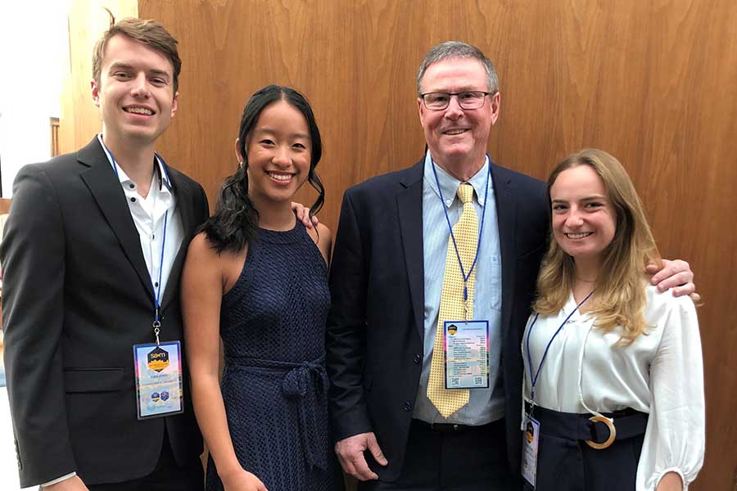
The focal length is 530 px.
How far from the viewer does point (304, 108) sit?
1.63 metres

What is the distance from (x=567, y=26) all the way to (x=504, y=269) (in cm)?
113

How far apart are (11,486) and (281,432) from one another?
8.44ft

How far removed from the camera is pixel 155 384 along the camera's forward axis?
58.4 inches

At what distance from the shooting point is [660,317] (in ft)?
5.07

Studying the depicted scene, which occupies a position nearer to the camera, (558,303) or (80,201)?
(80,201)

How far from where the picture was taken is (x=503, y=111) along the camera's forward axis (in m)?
2.25

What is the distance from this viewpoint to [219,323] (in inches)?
62.7

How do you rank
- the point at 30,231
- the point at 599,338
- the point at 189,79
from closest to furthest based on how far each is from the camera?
the point at 30,231 → the point at 599,338 → the point at 189,79

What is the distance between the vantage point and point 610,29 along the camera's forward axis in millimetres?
2186

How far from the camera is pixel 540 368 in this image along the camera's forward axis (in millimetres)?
1665

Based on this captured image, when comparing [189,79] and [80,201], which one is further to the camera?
[189,79]

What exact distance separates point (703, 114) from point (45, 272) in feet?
8.07

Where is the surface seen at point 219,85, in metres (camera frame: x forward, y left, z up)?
(2.11, 0.59, 0.63)

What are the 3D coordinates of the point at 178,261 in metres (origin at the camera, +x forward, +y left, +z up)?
(1.57, 0.56, -0.05)

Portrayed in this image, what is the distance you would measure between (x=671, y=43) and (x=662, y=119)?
1.01 feet

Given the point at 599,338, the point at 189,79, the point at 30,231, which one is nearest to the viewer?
the point at 30,231

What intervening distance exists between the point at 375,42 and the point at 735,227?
1.72 metres

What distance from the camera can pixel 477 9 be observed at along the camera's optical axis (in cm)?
217

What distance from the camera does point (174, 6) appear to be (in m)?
2.04

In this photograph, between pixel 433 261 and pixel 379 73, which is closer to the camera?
pixel 433 261

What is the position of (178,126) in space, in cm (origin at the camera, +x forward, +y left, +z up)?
(212, 75, 47)

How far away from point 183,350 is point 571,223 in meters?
1.24
